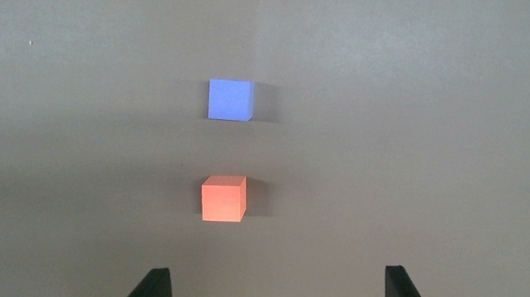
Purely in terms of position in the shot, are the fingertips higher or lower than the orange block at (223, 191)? lower
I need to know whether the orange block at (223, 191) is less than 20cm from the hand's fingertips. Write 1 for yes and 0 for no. 0
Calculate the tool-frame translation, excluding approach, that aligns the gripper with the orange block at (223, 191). 11.1cm left / 6.9cm down
